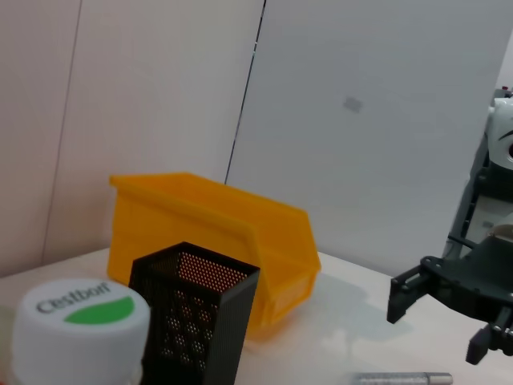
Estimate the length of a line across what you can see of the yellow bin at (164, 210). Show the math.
Actual size ≈ 23.5 cm
Edge pixels: (114, 217), (313, 282)
Size in the image = √((313 - 114)² + (282 - 217)²) = 209 px
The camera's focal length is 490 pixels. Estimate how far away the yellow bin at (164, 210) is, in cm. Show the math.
Depth = focal length · actual size / size in the image = 490 · 23.5 / 209 = 55.1 cm
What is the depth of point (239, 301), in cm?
34.8
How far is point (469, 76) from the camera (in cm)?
76.0
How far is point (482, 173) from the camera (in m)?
2.28
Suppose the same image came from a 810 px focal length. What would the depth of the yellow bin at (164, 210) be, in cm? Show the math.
Depth = focal length · actual size / size in the image = 810 · 23.5 / 209 = 91.1 cm
